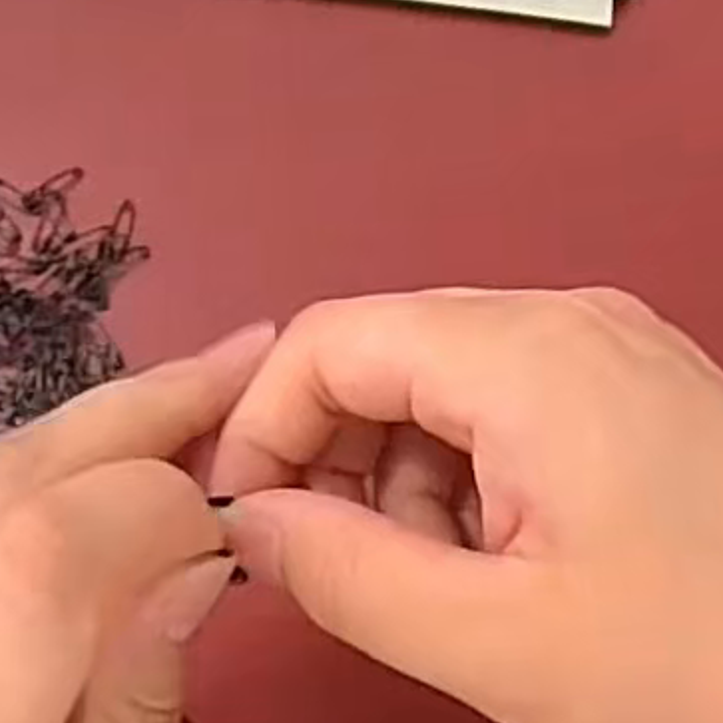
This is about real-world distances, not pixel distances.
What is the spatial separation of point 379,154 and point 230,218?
4.7 centimetres

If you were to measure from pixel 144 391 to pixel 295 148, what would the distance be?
6.32 inches

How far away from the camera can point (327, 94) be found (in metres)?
0.351

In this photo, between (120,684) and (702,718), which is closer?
(702,718)

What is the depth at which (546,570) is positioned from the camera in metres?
0.172

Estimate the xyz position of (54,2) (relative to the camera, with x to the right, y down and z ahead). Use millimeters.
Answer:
(-94, -110, 362)

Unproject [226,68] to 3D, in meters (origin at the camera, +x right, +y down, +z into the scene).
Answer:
(-0.041, -0.088, 0.353)

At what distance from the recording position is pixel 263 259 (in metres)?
0.335

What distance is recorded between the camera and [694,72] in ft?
1.181

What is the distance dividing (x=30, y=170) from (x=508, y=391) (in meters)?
0.213

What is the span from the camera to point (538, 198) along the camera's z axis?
0.344 m

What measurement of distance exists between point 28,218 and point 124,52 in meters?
0.060

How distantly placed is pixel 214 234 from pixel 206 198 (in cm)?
1.2

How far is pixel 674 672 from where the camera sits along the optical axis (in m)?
0.166

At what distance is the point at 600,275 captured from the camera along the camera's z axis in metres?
0.337

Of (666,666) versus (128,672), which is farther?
(128,672)

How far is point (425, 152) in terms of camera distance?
1.137 ft

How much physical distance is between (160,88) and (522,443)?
0.714 feet

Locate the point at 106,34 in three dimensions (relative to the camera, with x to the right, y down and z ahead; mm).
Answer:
(-77, -99, 358)

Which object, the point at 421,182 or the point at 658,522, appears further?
the point at 421,182

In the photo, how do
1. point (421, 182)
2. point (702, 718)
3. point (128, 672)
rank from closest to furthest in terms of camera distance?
point (702, 718) → point (128, 672) → point (421, 182)

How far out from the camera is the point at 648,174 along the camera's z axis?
13.68 inches

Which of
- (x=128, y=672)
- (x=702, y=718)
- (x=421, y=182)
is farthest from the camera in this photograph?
(x=421, y=182)
